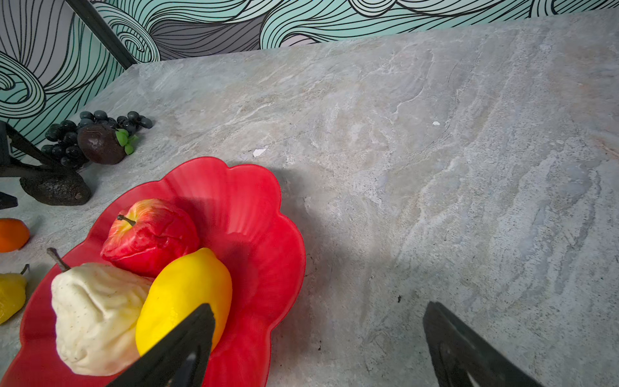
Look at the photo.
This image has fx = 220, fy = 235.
Q: Say whether the red scalloped fruit bowl seen at (x=241, y=201) is less than 260 mm from the pincer tips. Return a boolean.
A: true
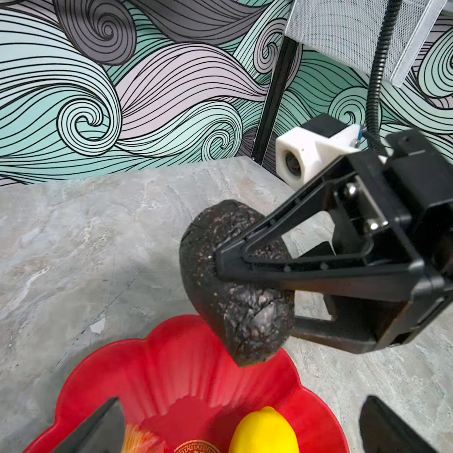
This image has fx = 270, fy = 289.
Q: Say whether the avocado seen at (x=234, y=291) is less than 30 mm from the pincer tips. Return a boolean.
A: false
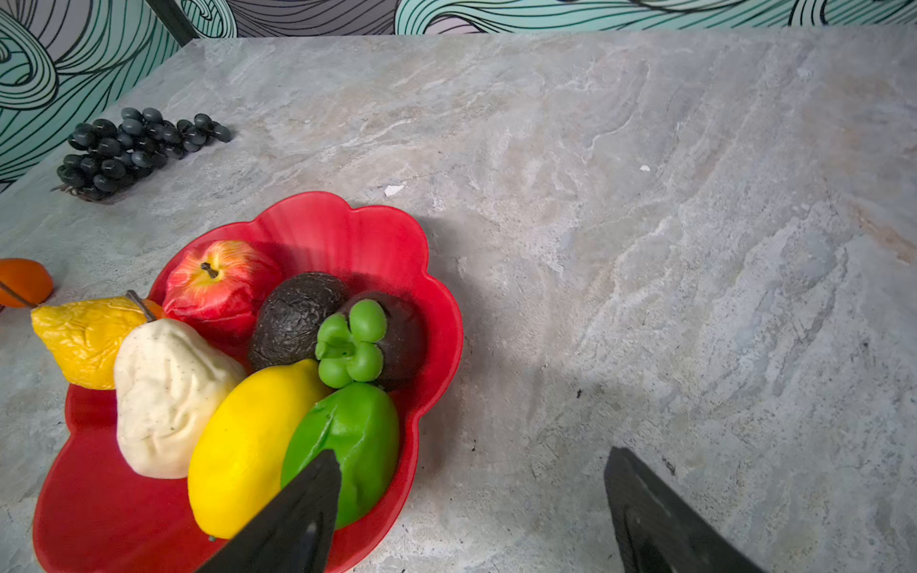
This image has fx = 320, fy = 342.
Q: Say whether the green cap seen at (x=392, y=333) is less than 180 mm from the pincer tips. Return a boolean.
A: true
